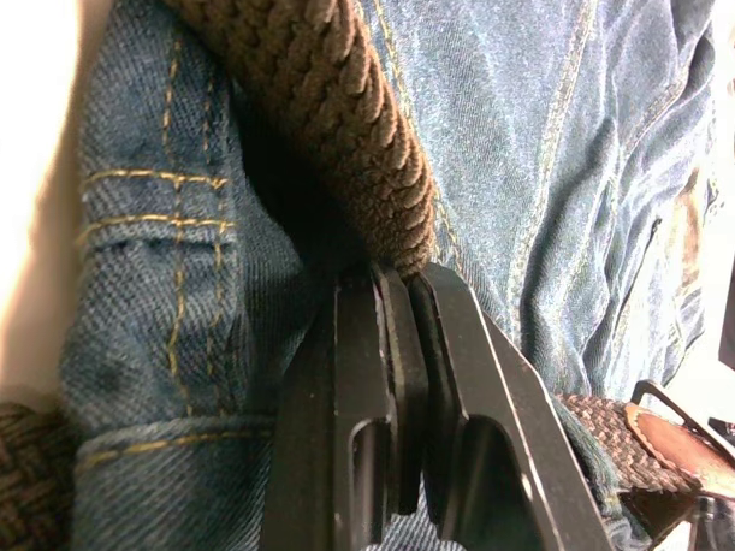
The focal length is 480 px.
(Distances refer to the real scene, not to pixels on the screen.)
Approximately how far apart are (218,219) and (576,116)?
7.23 inches

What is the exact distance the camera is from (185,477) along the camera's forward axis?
6.2cm

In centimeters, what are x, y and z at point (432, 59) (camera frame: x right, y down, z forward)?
(1.7, -5.6, 12.3)

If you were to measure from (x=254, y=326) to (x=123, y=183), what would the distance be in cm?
3.1

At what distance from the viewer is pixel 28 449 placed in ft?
0.20

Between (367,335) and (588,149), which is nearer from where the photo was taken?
(367,335)

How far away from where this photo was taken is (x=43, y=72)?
0.198ft

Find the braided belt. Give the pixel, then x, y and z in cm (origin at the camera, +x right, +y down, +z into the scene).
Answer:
(324,90), at (-0.6, -2.4, 6.2)

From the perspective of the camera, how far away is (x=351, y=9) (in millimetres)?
56

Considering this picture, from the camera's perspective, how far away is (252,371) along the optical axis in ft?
0.25

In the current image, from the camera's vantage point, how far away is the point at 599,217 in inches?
8.91

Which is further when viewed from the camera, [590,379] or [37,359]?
[590,379]

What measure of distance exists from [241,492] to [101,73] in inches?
2.39

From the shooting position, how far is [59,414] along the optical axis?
2.51 inches

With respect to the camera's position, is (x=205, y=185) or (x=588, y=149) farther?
(x=588, y=149)

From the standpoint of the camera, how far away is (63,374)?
6.0cm

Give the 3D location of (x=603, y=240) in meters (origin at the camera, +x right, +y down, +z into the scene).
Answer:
(0.116, -0.018, 0.233)
